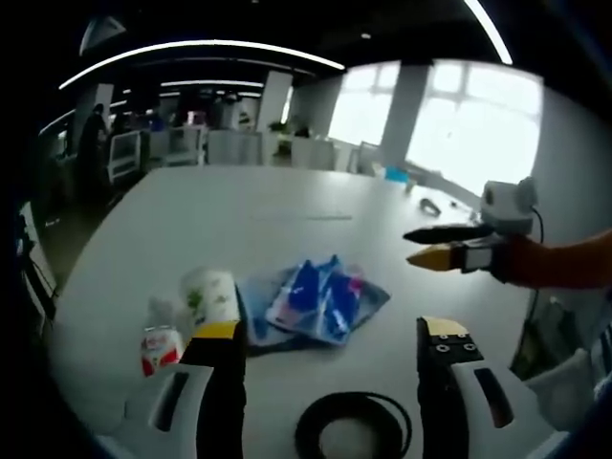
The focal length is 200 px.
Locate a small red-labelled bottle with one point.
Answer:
(161,349)

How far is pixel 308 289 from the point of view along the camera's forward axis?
0.262 metres

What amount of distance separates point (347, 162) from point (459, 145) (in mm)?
2026

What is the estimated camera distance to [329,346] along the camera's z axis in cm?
22.9

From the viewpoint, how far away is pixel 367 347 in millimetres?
237

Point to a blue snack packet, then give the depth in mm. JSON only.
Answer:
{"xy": [316, 302], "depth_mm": 236}

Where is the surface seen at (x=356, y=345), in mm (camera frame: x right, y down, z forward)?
(41, 144, 237)

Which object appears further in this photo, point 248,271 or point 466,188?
point 466,188

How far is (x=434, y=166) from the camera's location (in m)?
2.272

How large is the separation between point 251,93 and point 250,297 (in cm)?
610.2

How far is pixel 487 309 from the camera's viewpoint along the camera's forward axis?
33.8cm

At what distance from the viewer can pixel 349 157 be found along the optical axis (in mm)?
3450

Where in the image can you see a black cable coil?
(353, 430)

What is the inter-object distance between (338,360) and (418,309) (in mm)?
184

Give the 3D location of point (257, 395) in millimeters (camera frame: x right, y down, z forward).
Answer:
(-69, 164, 152)

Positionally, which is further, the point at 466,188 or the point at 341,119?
the point at 341,119

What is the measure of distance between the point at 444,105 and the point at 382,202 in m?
2.321

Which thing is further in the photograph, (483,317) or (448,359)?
(483,317)

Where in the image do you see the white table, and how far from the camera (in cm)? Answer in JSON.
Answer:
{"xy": [269, 210], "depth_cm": 52.6}

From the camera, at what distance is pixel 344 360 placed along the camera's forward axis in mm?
214

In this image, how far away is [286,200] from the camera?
0.614 meters
